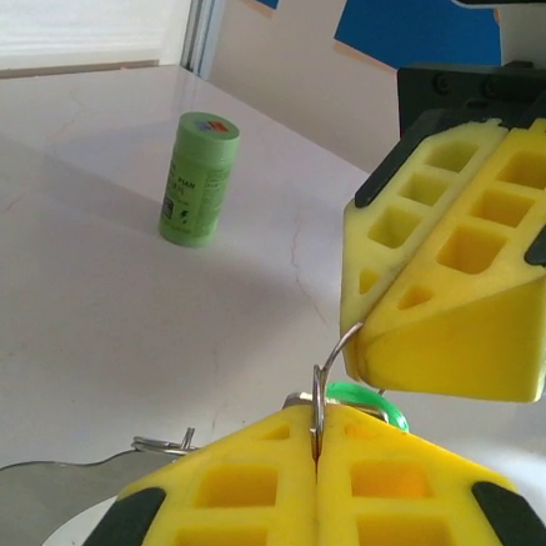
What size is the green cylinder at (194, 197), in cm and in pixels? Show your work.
Physical size ≈ 11.3 cm
Edges: (184, 244), (213, 115)
Size in the image = √((213 - 184)² + (244 - 115)²) = 132 px
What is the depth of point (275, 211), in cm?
53.0
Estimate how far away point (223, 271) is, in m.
0.424
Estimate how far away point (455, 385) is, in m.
0.097
